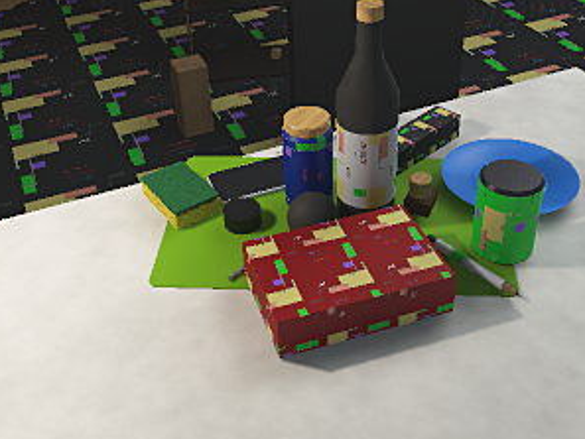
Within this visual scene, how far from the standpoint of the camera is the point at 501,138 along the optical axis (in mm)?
1127

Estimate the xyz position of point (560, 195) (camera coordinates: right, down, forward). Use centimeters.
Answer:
(35.4, -3.2, 102.2)

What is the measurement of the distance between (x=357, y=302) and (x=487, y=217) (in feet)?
0.664

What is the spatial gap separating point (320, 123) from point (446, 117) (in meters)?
0.269

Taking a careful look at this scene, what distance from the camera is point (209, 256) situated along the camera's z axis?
96.7cm

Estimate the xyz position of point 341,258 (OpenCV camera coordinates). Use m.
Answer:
(0.056, 0.044, 0.874)

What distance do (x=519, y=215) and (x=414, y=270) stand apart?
0.468 feet

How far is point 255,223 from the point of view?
0.997m

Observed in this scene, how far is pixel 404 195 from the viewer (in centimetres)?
105.4

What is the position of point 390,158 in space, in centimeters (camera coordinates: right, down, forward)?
(12.1, -7.5, 93.5)

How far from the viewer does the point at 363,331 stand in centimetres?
85.1

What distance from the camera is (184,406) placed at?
0.791 meters

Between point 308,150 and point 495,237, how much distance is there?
0.816ft

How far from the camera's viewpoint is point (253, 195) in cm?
105.6

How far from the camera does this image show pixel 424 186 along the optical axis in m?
0.997

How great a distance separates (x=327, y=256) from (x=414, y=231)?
112 mm

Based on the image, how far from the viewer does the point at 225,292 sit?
91.9cm
